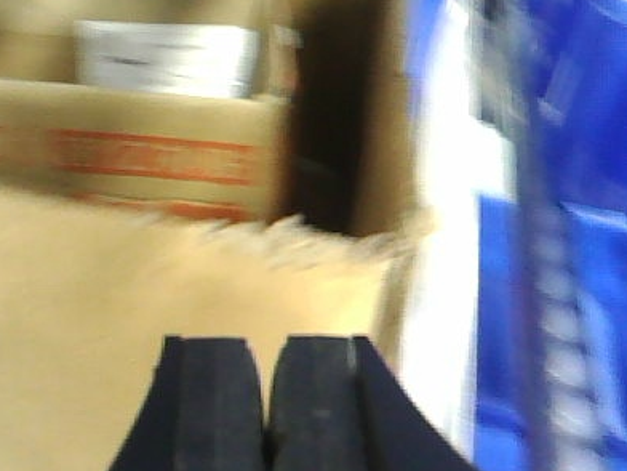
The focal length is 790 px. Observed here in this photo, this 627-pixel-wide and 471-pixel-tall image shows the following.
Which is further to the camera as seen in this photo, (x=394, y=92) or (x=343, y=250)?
(x=394, y=92)

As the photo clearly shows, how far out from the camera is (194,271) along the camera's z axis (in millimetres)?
217

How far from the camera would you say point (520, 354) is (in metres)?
0.513

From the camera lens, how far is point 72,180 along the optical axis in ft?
1.124

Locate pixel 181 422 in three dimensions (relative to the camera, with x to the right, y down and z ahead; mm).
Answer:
(-15, 21, 90)

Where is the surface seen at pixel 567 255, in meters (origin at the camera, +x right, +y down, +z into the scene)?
(0.177, 0.013, 0.572)

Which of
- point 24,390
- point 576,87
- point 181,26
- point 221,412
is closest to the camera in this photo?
point 221,412

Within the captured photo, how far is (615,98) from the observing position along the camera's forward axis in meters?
0.547

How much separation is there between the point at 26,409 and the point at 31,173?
117 millimetres

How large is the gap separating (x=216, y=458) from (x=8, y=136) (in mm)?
276

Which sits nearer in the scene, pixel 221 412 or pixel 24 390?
pixel 221 412

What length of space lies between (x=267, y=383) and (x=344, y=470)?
0.147m

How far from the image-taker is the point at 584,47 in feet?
1.846

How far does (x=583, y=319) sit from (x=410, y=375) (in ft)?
0.528

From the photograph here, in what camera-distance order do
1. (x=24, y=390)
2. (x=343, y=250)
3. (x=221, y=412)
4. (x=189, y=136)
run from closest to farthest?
(x=221, y=412), (x=343, y=250), (x=24, y=390), (x=189, y=136)

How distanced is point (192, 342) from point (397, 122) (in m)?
0.198

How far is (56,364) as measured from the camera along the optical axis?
246 millimetres

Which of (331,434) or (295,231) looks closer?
(331,434)

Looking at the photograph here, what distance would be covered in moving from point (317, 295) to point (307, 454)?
0.421ft

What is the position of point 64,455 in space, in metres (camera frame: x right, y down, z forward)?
(-0.086, 0.076, 0.276)

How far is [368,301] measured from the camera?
0.218 metres

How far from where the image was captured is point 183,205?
1.164 feet

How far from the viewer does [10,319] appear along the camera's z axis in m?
0.237
